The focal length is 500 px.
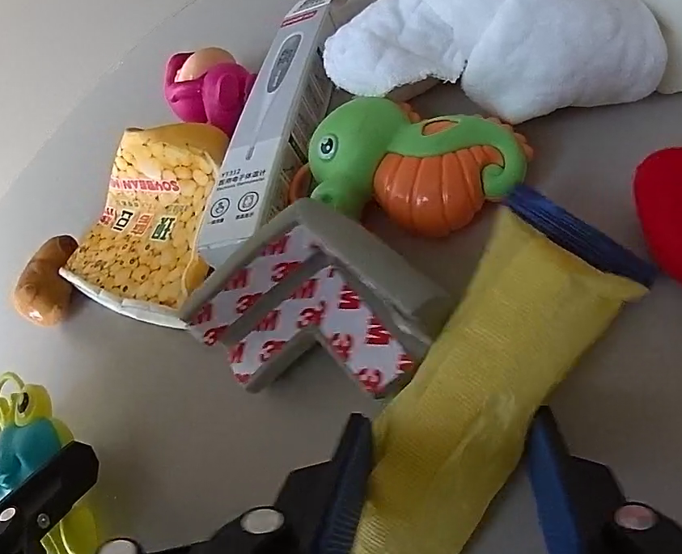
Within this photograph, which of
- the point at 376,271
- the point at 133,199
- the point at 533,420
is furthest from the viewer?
the point at 133,199

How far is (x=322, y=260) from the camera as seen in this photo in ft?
0.487

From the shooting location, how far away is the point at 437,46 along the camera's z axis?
0.162 m

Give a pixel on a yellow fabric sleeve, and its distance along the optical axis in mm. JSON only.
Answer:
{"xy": [531, 309], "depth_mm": 107}

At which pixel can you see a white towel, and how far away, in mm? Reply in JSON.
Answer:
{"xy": [531, 18], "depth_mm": 124}

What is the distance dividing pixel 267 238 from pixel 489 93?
0.084 metres

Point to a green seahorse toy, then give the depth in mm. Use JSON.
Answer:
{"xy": [418, 155], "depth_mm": 148}

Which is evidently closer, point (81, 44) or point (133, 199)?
point (133, 199)

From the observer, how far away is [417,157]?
14.8cm

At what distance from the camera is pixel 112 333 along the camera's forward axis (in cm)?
20.7

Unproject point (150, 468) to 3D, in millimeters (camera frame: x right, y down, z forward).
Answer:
(-73, 68, 164)

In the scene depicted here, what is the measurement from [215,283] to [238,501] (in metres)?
0.068

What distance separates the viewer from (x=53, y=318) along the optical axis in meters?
0.216

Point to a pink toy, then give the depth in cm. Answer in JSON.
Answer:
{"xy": [204, 86], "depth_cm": 21.7}

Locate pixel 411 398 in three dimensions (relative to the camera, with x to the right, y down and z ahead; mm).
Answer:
(16, 28, 114)

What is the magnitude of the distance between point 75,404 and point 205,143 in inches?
5.01

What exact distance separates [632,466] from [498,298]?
0.056 meters

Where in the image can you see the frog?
[18,446]

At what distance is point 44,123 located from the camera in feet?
1.215

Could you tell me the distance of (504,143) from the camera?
0.143 meters

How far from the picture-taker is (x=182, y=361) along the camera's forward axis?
180mm

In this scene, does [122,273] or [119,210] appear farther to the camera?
[119,210]
